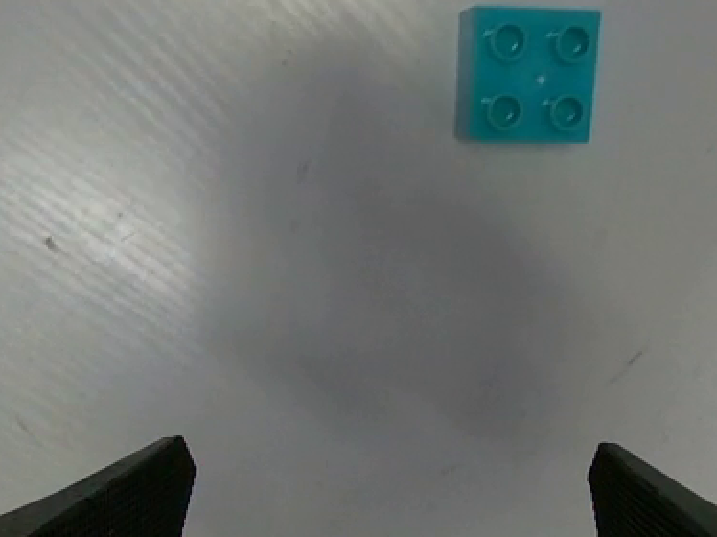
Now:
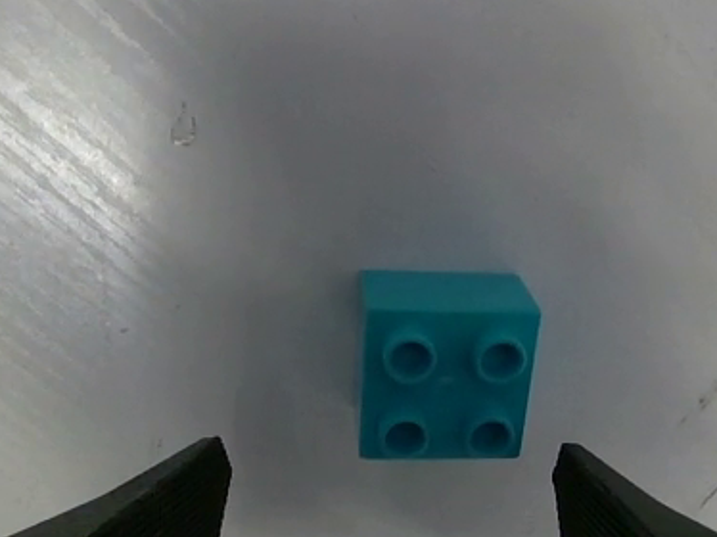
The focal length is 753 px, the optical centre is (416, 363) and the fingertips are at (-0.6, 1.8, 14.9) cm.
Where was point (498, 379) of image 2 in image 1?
[572, 59]
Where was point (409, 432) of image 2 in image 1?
[508, 105]
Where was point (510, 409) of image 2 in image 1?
[582, 87]
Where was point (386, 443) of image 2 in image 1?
[491, 115]
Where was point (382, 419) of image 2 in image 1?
[488, 93]
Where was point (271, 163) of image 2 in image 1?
out of view
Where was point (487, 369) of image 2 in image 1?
[564, 49]
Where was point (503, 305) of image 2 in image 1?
[576, 6]
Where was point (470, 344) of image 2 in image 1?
[551, 31]
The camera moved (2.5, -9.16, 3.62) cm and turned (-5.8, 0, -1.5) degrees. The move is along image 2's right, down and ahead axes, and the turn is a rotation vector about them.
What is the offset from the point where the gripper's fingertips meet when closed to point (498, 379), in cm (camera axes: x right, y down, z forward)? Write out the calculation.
Match in image 1: (572, 59)
Lens distortion: small
Corrected for the turn = (572, 59) rotated by (5.8, 0, 1.5) degrees = (589, -29)
Parallax in y = -29 − 379 = -408 px
Pixels from centre = -29 − 363 = -392 px
Depth = (focal length × move down − pixels from centre × move ahead) ÷ parallax = (753 × (-9.16) − (-392) × 3.62) ÷ (-408) = (-6897.48 − (-1419.04)) ÷ (-408) = -5478.44 ÷ (-408) = 13.4 cm
Right of the camera = (x − centre x) × depth ÷ focal length = (498 − 416) × 13.4 ÷ 753 = 1.5 cm
Down from the camera = (y − centre y) × depth ÷ focal length = (379 − 363) × 13.4 ÷ 753 = 0.3 cm
From the fingertips = (right, down, depth) − fingertips = (1.5, 0.3, 13.4) − (-0.6, 1.8, 14.9) = (2.1, -1.5, -1.5) cm
Between the fingers? no
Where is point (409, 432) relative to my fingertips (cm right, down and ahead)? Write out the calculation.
Match in image 1: (508, 105)
Lens distortion: small
Corrected for the turn = (508, 105) rotated by (5.8, 0, 1.5) degrees = (520, 19)
Parallax in y = 19 − 432 = -413 px
Pixels from centre = 19 − 363 = -344 px
Depth = (focal length × move down − pixels from centre × move ahead) ÷ parallax = (753 × (-9.16) − (-344) × 3.62) ÷ (-413) = (-6897.48 − (-1245.28)) ÷ (-413) = -5652.2 ÷ (-413) = 13.7 cm
Right of the camera = (x − centre x) × depth ÷ focal length = (409 − 416) × 13.7 ÷ 753 = -0.1 cm
Down from the camera = (y − centre y) × depth ÷ focal length = (432 − 363) × 13.7 ÷ 753 = 1.3 cm
From the fingertips = (right, down, depth) − fingertips = (-0.1, 1.3, 13.7) − (-0.6, 1.8, 14.9) = (0.5, -0.5, -1.2) cm
Between the fingers? maybe
